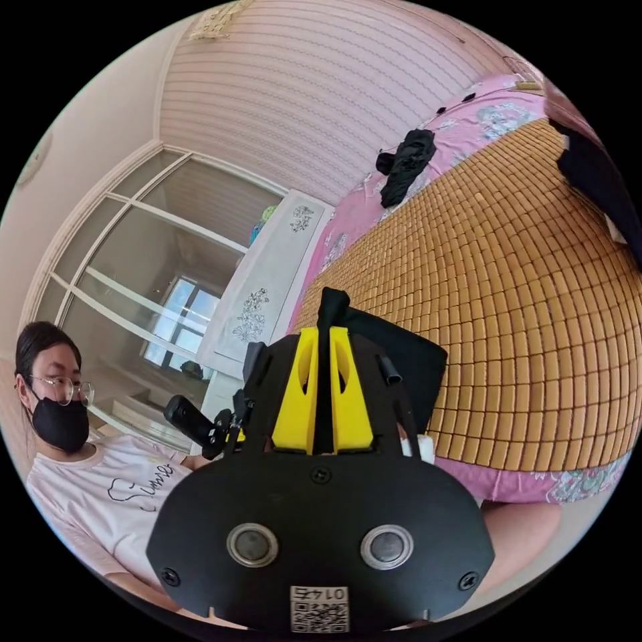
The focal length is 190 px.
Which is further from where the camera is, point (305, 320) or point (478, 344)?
point (305, 320)

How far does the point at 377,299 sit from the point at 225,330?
106.4 centimetres

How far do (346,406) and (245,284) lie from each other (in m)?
1.403

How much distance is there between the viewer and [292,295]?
1.440 m

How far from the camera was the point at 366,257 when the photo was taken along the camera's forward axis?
76.2 cm

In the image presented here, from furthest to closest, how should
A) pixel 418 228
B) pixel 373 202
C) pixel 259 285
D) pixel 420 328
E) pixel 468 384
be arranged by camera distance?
pixel 259 285
pixel 373 202
pixel 418 228
pixel 420 328
pixel 468 384

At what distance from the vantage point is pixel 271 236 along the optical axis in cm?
144.1

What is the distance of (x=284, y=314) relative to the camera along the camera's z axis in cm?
139.3

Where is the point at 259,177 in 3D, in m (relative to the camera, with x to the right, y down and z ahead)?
(-0.693, -1.662, 1.622)

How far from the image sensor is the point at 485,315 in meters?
0.260

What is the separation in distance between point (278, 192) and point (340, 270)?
5.018ft

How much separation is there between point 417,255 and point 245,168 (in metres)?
2.191

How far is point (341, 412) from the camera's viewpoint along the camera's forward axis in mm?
67

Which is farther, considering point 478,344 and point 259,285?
point 259,285

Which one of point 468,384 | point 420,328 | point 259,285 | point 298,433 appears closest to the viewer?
point 298,433

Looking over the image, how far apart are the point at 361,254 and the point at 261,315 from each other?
0.841 meters

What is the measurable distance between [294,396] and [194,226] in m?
1.891

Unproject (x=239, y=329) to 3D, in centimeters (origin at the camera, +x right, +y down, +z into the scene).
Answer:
(-58.6, 1.3, 124.4)

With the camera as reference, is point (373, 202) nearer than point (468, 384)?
No

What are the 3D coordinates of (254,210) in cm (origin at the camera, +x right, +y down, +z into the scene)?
(-72.3, -124.1, 170.1)

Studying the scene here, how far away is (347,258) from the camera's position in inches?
37.30

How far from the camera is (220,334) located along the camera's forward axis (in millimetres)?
1192

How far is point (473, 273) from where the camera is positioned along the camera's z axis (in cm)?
30.9
